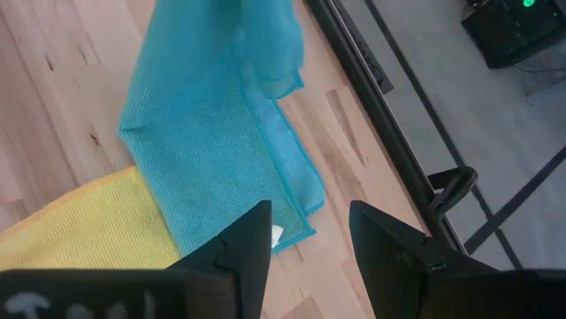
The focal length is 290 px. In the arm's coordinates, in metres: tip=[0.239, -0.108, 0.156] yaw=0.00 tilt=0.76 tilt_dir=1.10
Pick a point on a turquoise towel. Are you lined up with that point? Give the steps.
Turquoise towel: pixel (209, 136)
Going straight down, the gripper lands at: (221, 232)
Error right in the image ≈ -0.018 m
Error up in the image ≈ 0.091 m
Image right, in the arm's axes = (cos(yaw), sin(yaw)) = (cos(0.00), sin(0.00)) = (1.000, 0.000)
Image up, in the arm's axes = (-sin(yaw), cos(yaw)) = (0.000, 1.000)
Move = error right × image right + error up × image up = -0.018 × (1.000, 0.000) + 0.091 × (0.000, 1.000) = (-0.018, 0.091) m
Goal = tip + move = (0.239, -0.108) + (-0.018, 0.091) = (0.221, -0.017) m
Distance to move = √((-0.018)² + 0.091²) = 0.093 m
Lined up (within 0.02 m)? 0.093 ≥ 0.02, so no
